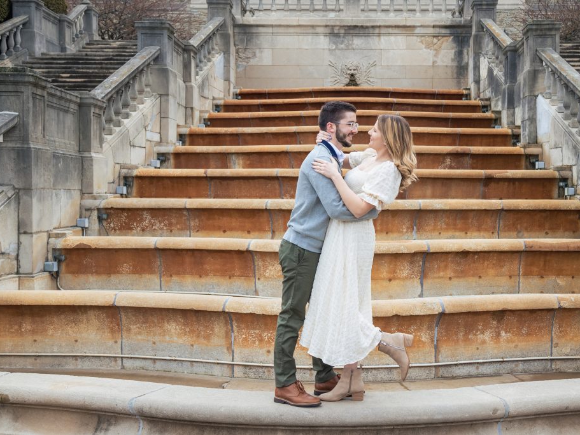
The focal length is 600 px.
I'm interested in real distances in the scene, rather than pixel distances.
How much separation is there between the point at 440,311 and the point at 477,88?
943 cm

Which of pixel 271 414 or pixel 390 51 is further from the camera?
pixel 390 51

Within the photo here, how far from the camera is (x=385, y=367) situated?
4.76 m

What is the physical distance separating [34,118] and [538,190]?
19.8 ft

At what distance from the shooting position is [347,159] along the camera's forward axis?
4114 millimetres

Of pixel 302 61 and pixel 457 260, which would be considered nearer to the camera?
pixel 457 260

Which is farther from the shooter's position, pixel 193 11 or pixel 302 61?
pixel 193 11

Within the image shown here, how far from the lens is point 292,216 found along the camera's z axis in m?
3.69

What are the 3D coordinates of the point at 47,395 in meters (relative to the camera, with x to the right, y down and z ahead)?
(-1.57, 1.15, 3.87)

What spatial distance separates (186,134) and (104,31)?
12.6 m

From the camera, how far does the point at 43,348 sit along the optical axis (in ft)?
17.1

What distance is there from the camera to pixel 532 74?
9342 mm

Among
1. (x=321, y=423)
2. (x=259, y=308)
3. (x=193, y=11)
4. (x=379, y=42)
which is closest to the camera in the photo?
(x=321, y=423)

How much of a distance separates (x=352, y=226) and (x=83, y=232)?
4.40m

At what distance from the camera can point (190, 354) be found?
505 cm

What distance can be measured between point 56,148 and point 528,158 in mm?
6374

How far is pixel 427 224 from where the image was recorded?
661cm

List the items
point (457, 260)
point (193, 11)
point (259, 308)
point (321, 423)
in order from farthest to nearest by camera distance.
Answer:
point (193, 11) > point (457, 260) > point (259, 308) > point (321, 423)

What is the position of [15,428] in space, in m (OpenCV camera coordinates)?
(-1.81, 1.39, 3.94)

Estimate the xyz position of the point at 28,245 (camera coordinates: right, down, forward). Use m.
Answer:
(-2.63, 0.28, 6.00)

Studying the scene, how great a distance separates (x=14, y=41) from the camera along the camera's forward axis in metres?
13.8

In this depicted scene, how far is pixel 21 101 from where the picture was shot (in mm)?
6023

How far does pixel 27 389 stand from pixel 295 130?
19.9 ft
